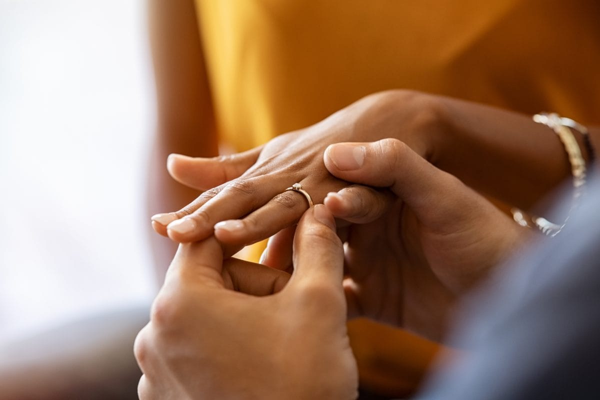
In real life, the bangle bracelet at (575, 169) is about 0.063 metres long.
